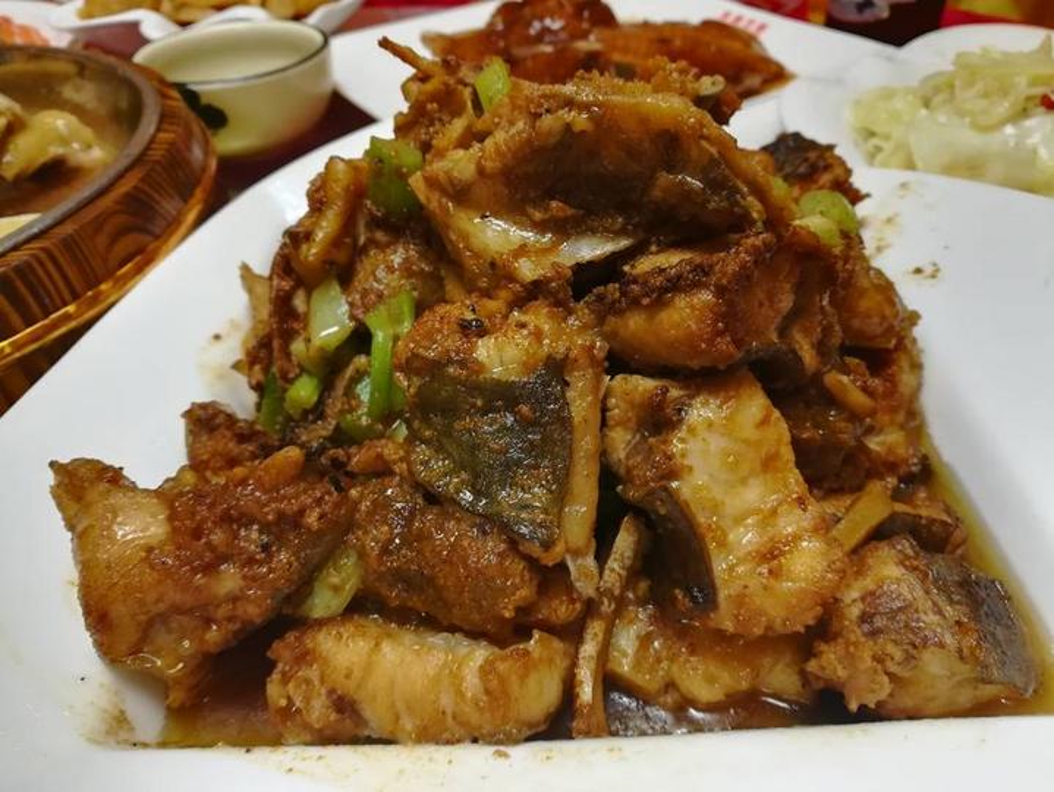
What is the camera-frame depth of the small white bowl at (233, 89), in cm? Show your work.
Opposite edges: (133, 60), (331, 60)
Real size parallel to the image plane ≈ 12.5 cm
Apparent size = 331 − 133 = 198 px
Focal length ≈ 790 px
Depth = focal length × real size ÷ apparent size = 790 × 12.5 ÷ 198 = 49.9 cm
